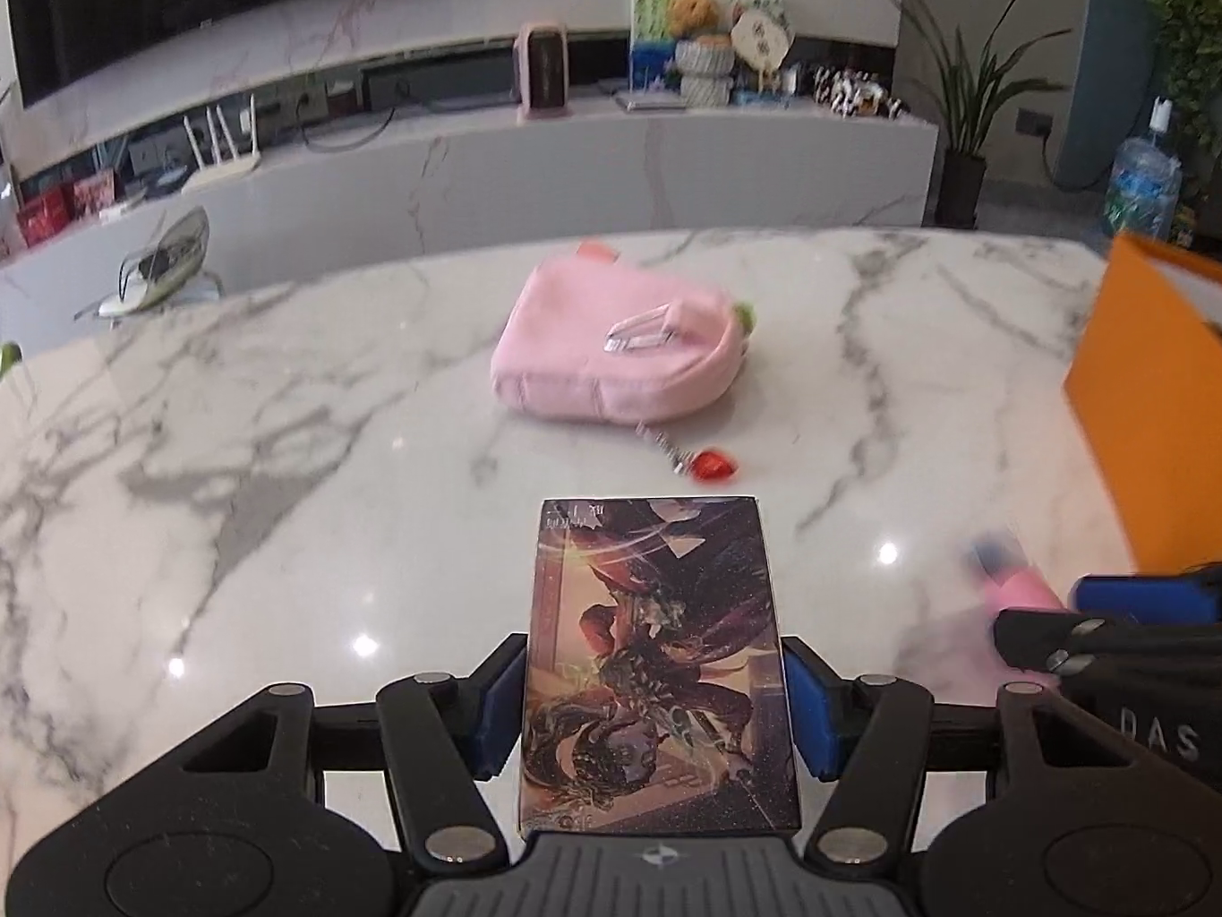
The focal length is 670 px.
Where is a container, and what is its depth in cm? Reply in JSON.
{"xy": [1175, 422], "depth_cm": 24.9}
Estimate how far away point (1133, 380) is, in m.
0.292
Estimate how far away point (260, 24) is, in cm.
111.3
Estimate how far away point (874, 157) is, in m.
1.505
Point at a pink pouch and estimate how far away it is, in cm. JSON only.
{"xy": [616, 359], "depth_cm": 31.5}
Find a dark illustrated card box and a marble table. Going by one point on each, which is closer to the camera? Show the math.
Dark illustrated card box: at (656, 664), depth ≈ 13.6 cm
Marble table: at (253, 475), depth ≈ 31.3 cm
Comparison: 13.6 < 31.3
Closer to the camera: dark illustrated card box
